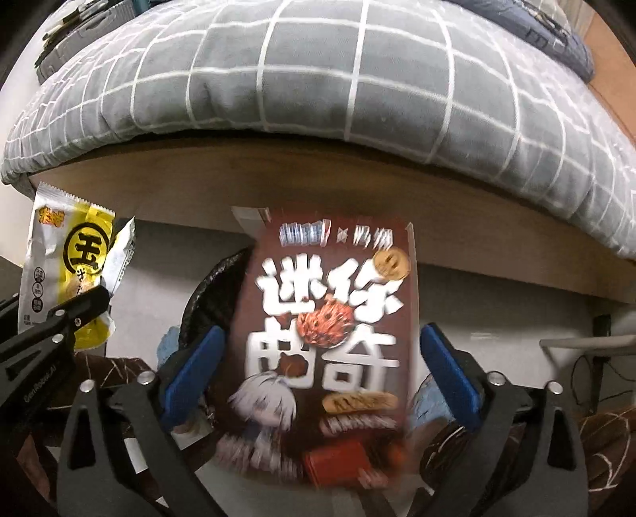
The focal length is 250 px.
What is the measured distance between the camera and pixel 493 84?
0.083 metres

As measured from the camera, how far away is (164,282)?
0.545m

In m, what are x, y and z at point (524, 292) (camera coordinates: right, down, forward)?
(0.618, 0.103, 0.561)

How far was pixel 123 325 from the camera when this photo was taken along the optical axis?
494mm

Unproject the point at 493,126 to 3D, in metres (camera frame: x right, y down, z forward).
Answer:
(0.087, -0.068, 0.090)

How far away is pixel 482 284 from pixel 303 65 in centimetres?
67.3

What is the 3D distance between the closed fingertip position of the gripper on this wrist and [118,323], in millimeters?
705

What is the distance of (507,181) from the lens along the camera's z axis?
0.345 ft

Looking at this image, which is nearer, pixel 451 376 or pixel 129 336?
pixel 451 376

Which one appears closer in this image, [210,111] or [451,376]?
[451,376]

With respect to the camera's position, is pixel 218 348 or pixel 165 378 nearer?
pixel 165 378

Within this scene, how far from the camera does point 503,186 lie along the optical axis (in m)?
0.110

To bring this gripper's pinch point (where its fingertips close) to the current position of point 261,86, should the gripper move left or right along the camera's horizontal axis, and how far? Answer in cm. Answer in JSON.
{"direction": "left", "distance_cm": 3.2}

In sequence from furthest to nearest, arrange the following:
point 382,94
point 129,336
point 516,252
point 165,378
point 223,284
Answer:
point 129,336 > point 223,284 > point 516,252 > point 382,94 > point 165,378

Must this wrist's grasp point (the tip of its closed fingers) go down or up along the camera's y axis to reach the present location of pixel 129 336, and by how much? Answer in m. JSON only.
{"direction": "down", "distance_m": 0.172}

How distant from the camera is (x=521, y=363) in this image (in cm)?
48.8

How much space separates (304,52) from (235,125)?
5.4 centimetres

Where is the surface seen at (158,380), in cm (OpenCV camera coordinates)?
(-5.6, 4.2, 6.2)

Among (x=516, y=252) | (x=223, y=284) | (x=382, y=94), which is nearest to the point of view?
(x=382, y=94)

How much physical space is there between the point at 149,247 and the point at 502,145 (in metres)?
0.769

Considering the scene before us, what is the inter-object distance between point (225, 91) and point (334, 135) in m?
0.063

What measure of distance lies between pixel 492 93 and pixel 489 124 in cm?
2.2

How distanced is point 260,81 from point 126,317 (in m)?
0.705

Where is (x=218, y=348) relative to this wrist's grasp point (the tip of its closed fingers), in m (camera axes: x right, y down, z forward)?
(-0.053, 0.007, -0.023)

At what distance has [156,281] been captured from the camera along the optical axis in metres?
0.544

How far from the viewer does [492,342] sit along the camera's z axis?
0.513m

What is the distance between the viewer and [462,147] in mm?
98
